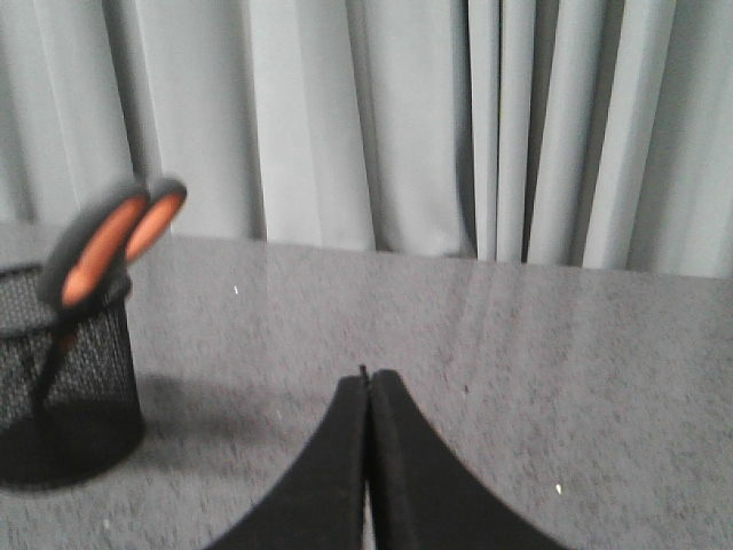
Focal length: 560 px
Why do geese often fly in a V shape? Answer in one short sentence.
Flying in a V helps them save energy, because each bird gets lift from the air moved by the one ahead.

Please tell me the depth of point (x=28, y=394) as seen from the camera. Give it in inches. Tell me briefly.
Depth: 10.4 inches.

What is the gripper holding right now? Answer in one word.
Nothing

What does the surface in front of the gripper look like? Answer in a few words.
A flat, speckled grey surface

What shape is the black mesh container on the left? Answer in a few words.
Round, like a cylinder

